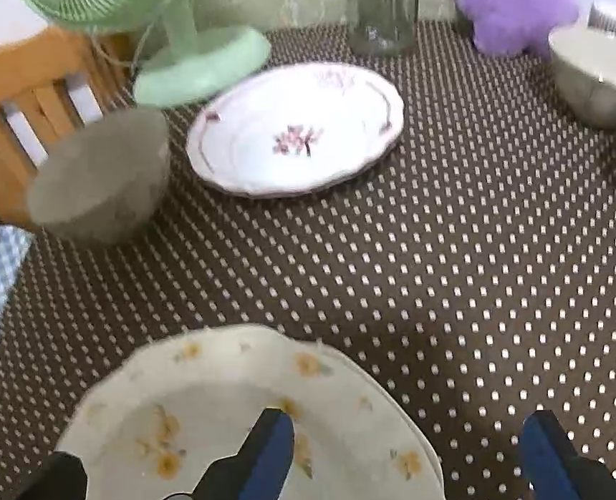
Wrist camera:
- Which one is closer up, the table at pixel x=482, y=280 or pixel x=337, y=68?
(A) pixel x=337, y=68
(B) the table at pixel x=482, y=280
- (B) the table at pixel x=482, y=280
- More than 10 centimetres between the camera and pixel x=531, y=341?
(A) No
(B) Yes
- (B) Yes
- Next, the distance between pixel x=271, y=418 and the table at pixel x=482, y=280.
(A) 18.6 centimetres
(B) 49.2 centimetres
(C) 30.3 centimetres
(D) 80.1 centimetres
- (A) 18.6 centimetres
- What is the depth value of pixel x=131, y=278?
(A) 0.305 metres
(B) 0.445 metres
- (A) 0.305 metres
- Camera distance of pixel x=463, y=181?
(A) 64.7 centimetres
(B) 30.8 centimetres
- (B) 30.8 centimetres
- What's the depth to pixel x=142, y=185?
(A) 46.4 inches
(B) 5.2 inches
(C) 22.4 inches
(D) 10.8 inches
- (D) 10.8 inches
